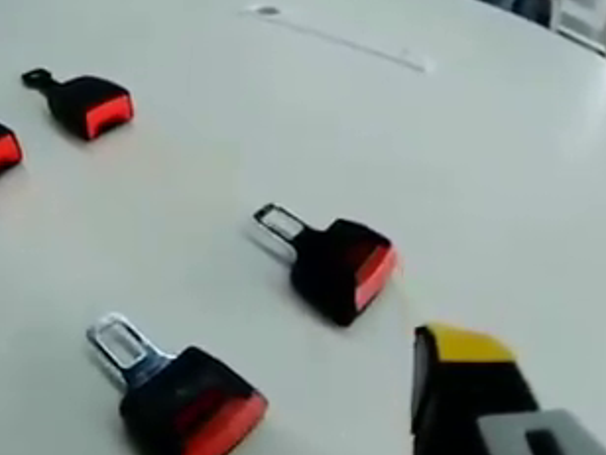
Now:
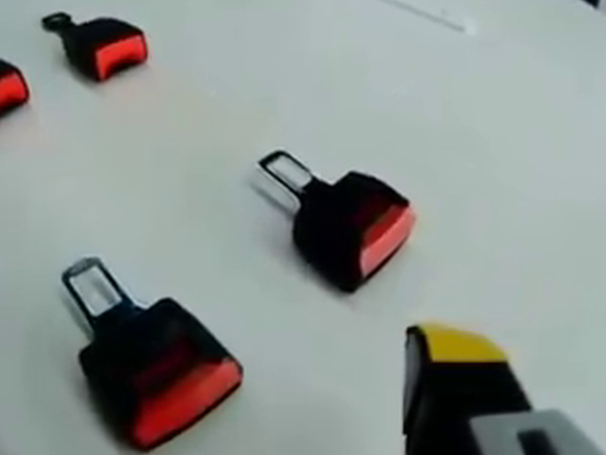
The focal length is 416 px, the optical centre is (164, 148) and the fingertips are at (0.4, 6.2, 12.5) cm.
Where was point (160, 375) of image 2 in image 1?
[197, 414]
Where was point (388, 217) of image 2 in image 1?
[375, 257]
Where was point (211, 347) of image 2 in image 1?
[238, 385]
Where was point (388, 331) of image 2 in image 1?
[383, 357]
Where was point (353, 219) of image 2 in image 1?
[345, 261]
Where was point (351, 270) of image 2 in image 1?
[347, 307]
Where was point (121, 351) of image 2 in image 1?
[158, 397]
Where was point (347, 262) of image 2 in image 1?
[343, 300]
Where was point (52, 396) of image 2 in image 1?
[93, 444]
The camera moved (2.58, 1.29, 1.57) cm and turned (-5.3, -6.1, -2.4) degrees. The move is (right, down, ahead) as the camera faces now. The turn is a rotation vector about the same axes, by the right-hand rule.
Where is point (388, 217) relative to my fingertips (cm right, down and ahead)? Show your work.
Same point in image 1: (375, 257)
Lens distortion: too large to triangulate
Estimated depth ≈ 16.9 cm
Right of the camera ≈ 10.2 cm
Down from the camera ≈ 3.2 cm
Offset = (right, down, depth) - fingertips = (10.2, 3.2, 16.9) - (0.4, 6.2, 12.5) = (9.8, -3.0, 4.4) cm
Is that point where the fingertips would close? no
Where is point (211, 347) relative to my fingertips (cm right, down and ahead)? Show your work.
Same point in image 1: (238, 385)
Lens distortion: too large to triangulate
Estimated depth ≈ 13.5 cm
Right of the camera ≈ 1.7 cm
Down from the camera ≈ 7.1 cm
Offset = (right, down, depth) - fingertips = (1.7, 7.1, 13.5) - (0.4, 6.2, 12.5) = (1.3, 0.9, 1.0) cm
Is that point where the fingertips would close? maybe
